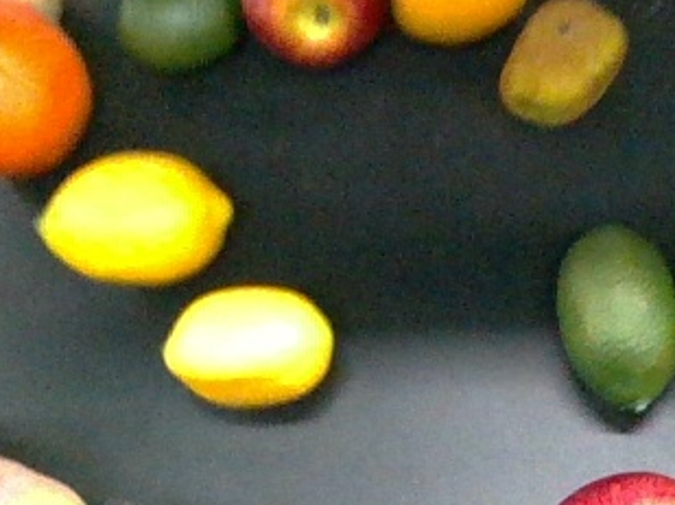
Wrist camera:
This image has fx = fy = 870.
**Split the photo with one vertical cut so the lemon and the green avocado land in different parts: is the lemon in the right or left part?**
Left

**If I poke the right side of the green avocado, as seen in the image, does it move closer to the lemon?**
Yes

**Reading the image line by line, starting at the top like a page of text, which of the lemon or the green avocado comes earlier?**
The lemon

